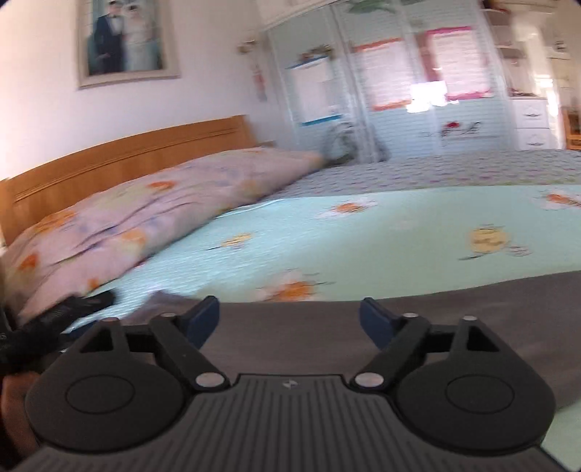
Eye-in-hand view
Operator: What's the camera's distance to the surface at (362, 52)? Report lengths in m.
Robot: 1.921 m
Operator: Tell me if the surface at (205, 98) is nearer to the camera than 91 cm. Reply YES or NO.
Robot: NO
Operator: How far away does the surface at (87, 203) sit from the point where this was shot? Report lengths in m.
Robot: 0.849 m
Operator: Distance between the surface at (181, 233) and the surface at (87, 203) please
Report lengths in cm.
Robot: 46.9 cm
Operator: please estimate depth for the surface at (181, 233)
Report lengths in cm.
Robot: 84.0 cm
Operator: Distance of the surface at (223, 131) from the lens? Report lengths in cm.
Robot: 168.6 cm
